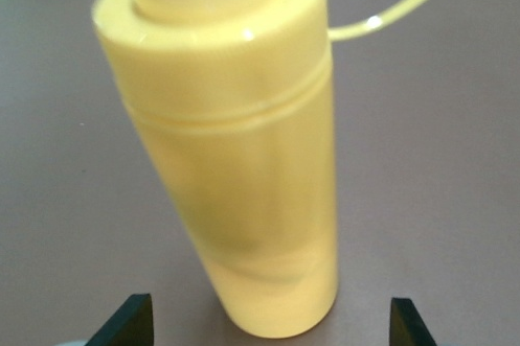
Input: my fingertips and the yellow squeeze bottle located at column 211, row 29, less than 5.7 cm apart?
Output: No.
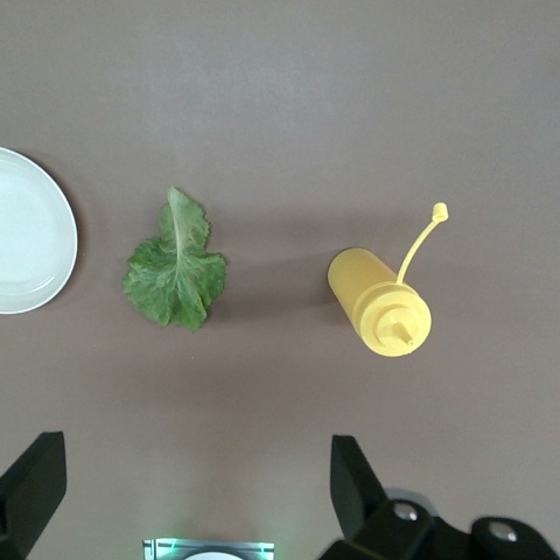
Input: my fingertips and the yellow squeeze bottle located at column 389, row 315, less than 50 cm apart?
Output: Yes.
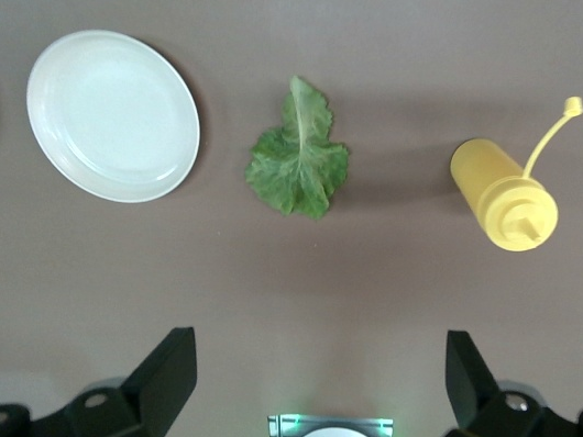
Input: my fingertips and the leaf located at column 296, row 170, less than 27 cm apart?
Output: No.
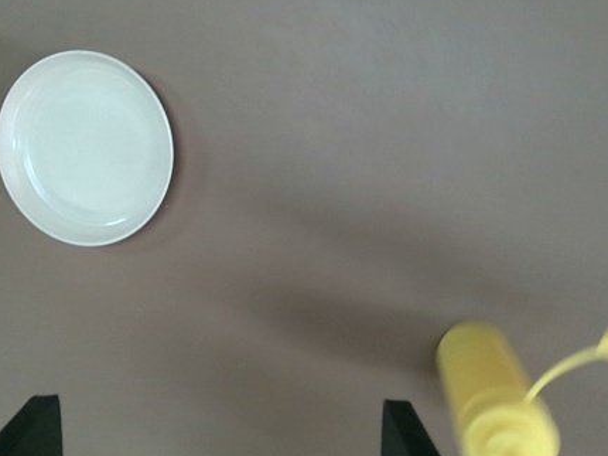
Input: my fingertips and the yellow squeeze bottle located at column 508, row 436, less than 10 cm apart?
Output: No.
